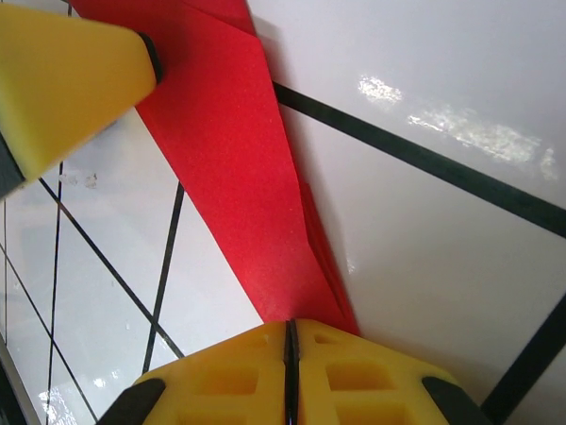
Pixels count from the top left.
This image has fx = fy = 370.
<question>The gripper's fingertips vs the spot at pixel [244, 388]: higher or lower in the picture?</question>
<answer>higher</answer>
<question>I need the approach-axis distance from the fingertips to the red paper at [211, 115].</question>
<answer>around 1.4 in</answer>
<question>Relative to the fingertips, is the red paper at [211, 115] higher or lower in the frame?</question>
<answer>higher</answer>
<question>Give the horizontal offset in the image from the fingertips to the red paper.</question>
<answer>0.9 in left</answer>
